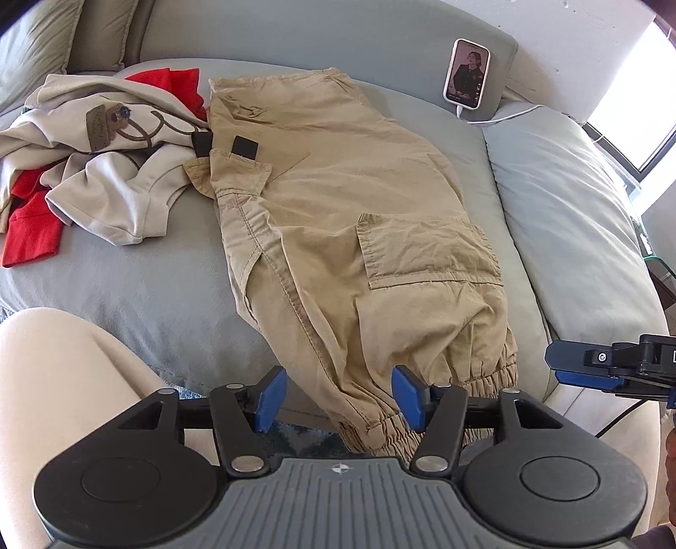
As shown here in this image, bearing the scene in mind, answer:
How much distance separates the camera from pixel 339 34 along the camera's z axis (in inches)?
19.59

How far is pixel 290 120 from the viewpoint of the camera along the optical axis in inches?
15.21

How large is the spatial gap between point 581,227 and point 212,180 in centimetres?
48.1

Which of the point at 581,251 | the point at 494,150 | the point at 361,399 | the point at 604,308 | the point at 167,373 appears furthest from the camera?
the point at 494,150

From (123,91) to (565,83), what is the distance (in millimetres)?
1008

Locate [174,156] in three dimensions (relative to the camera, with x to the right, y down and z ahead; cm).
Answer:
(-15.7, -13.1, 24.4)

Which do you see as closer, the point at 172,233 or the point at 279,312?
the point at 279,312

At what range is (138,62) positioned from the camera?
503 millimetres

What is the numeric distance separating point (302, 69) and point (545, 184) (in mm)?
537

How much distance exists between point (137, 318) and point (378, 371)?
18.7 cm

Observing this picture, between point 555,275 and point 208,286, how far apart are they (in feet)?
1.28

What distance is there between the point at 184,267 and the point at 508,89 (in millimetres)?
905

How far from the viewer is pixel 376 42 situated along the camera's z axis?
1.650 feet

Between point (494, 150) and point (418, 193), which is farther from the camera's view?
point (494, 150)

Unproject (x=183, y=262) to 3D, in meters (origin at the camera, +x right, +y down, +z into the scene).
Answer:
(-0.122, -0.026, 0.222)

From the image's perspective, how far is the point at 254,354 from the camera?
0.709 feet

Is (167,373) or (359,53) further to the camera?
(359,53)

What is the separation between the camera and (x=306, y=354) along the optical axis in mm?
188

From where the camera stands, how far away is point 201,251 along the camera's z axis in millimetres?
231

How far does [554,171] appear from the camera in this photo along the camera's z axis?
42.6cm

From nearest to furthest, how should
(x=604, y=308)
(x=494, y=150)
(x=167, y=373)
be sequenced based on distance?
(x=167, y=373) < (x=604, y=308) < (x=494, y=150)

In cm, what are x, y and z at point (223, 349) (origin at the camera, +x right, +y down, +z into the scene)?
(-8.6, 3.9, 21.5)

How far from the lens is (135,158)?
237 mm
